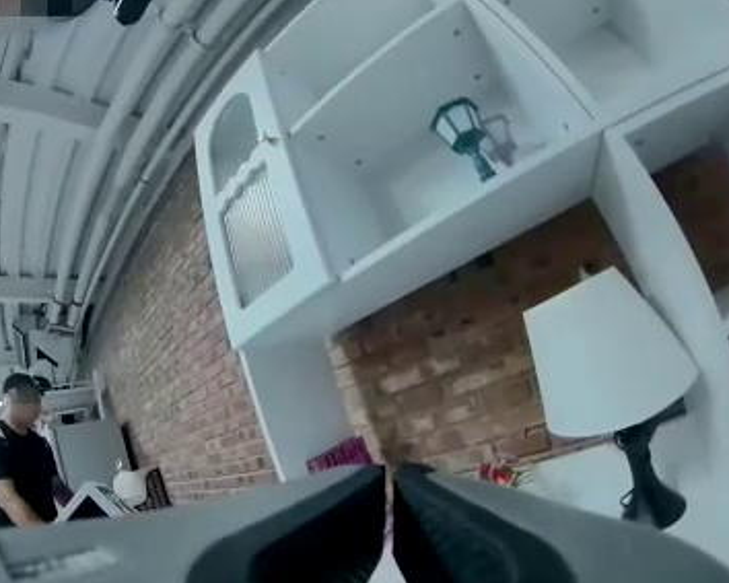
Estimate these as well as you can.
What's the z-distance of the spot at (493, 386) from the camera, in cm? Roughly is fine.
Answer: 63
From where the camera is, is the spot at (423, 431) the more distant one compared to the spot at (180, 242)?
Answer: No.
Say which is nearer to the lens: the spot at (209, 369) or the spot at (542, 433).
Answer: spot at (542, 433)
